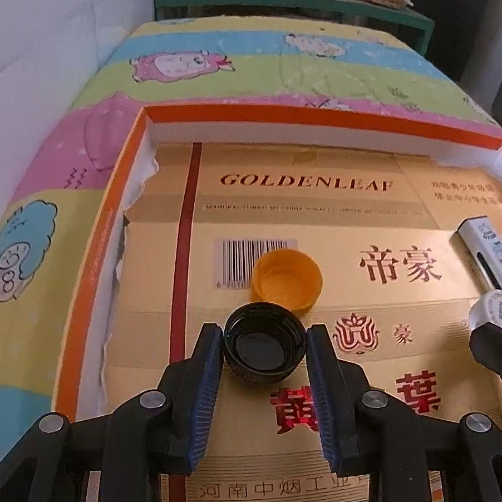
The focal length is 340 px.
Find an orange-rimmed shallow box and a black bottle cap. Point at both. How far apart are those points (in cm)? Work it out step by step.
Orange-rimmed shallow box: pixel (395, 301), depth ≈ 15.9 cm
Black bottle cap: pixel (265, 344), depth ≈ 12.9 cm
Offset in the image plane ≈ 6.4 cm
Depth offset = 15.9 - 12.9 = 3.0 cm
Total distance = √(offset in the image plane² + depth offset²) = √(6.4² + 3.0²) = 7.1 cm
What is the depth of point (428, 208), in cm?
20.9
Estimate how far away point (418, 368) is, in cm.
13.9
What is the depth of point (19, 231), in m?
0.169
